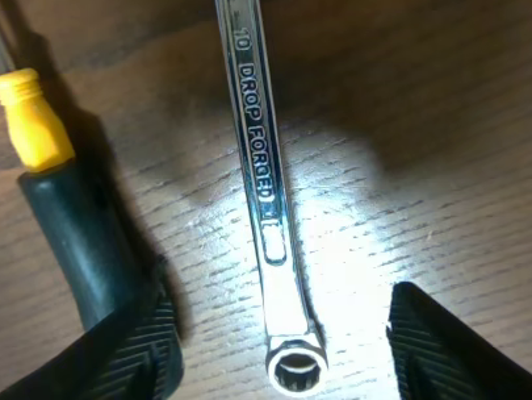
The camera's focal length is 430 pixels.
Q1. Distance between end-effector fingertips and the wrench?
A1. 4.4 cm

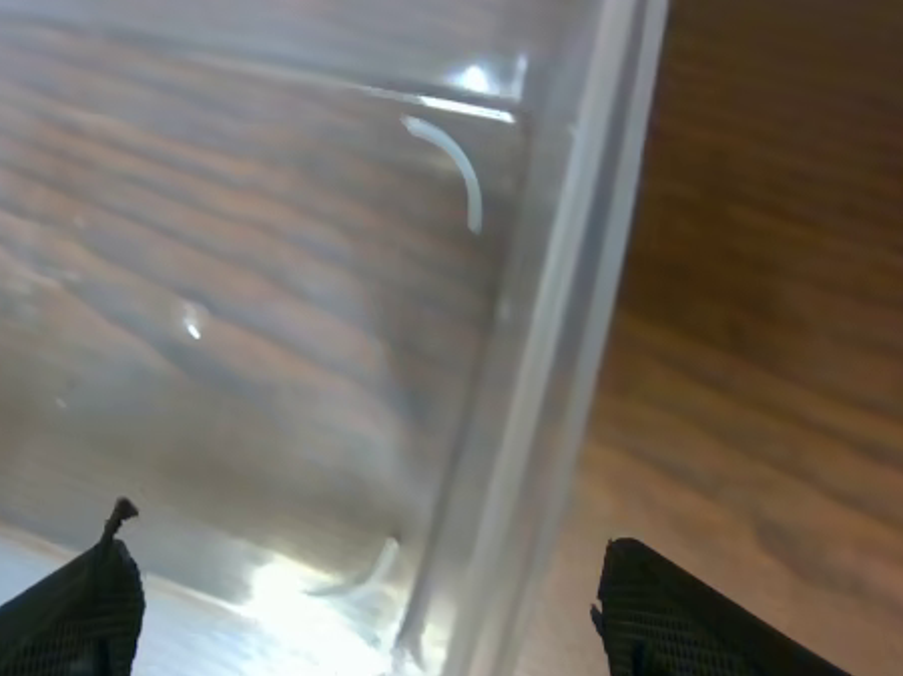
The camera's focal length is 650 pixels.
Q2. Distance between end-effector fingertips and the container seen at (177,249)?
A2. 13.8 cm

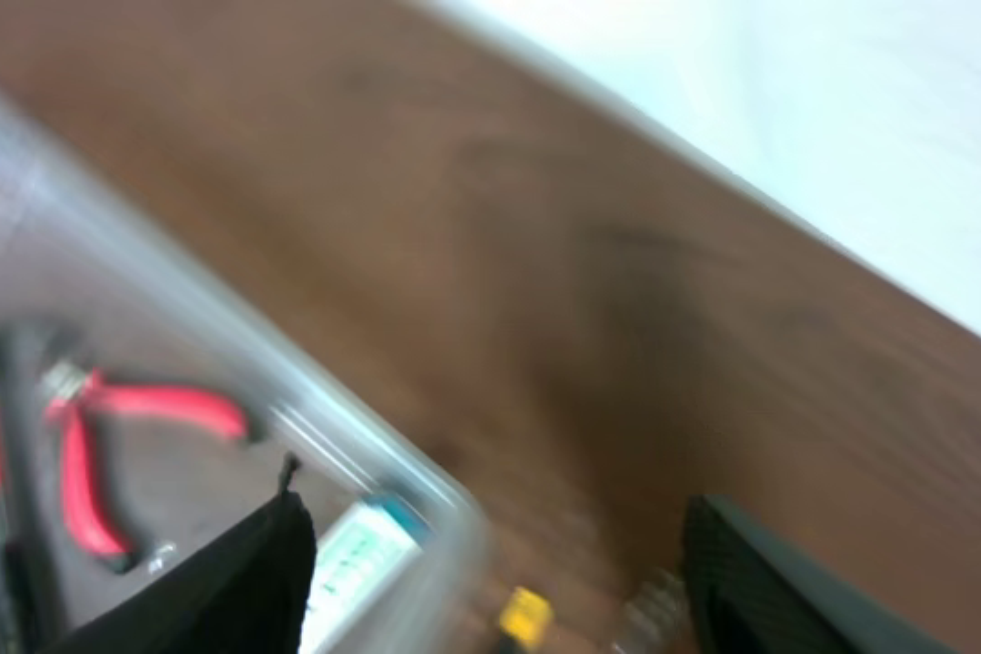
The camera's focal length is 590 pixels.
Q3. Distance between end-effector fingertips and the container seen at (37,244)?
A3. 31.5 cm

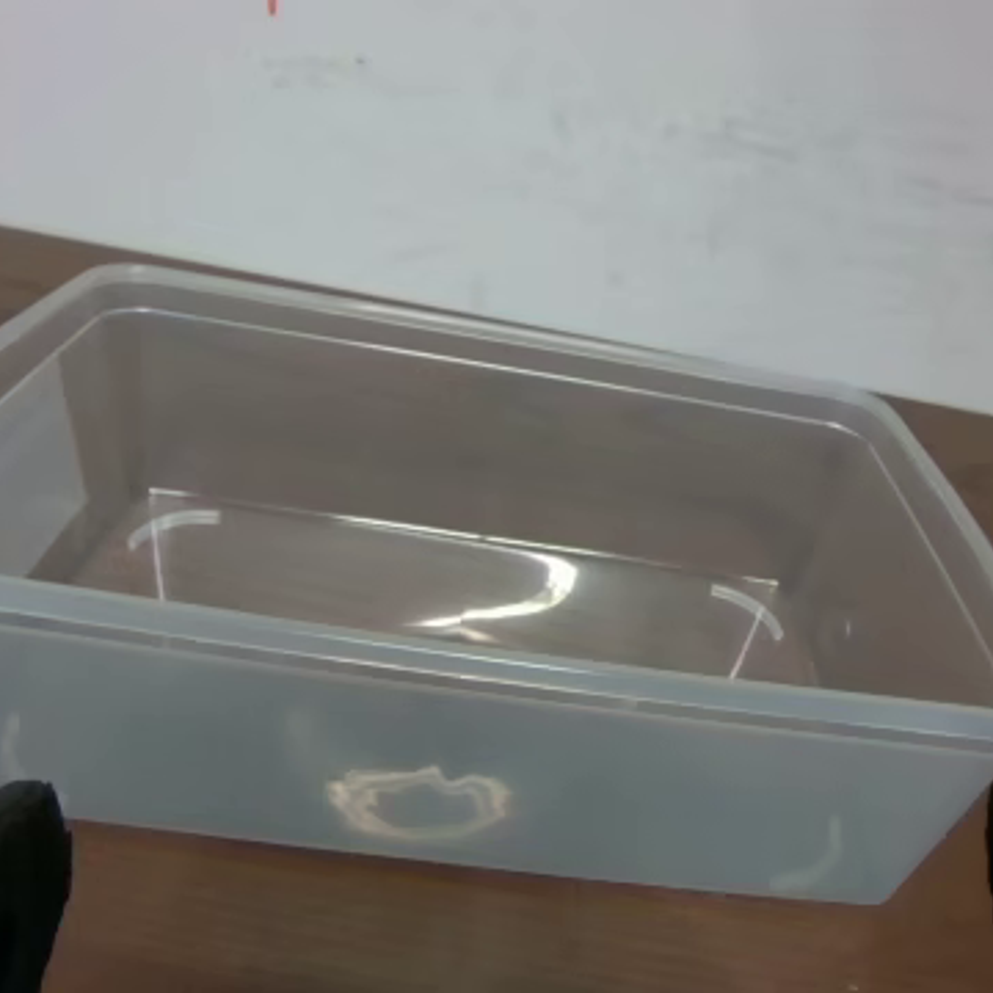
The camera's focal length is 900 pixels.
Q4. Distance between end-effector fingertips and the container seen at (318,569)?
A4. 28.9 cm

